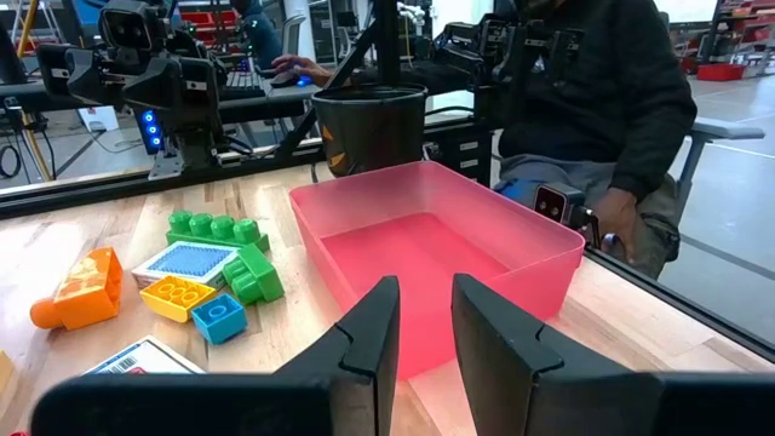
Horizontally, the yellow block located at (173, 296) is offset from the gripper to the left.
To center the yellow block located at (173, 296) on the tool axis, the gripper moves 0.20 meters left and 0.13 meters down.
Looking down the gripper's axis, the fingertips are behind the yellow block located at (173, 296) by 0.21 meters.
